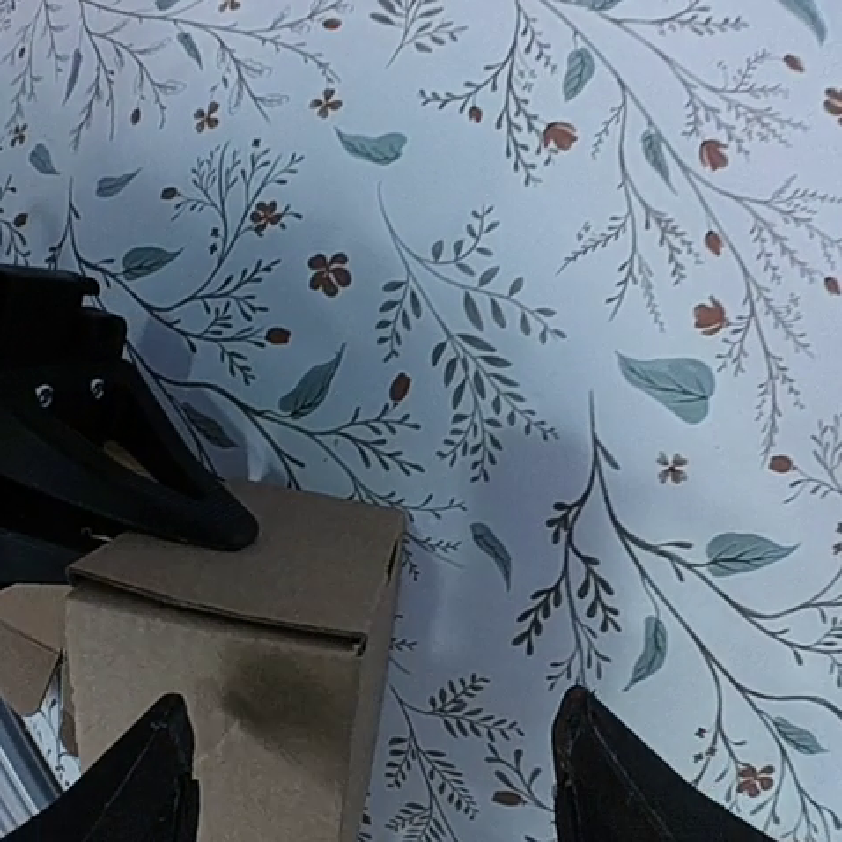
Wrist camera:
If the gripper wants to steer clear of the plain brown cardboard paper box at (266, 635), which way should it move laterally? Right
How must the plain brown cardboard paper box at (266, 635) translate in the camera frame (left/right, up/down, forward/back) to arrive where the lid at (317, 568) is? Right: 0.7 cm, up: 0.5 cm and forward: 2.9 cm
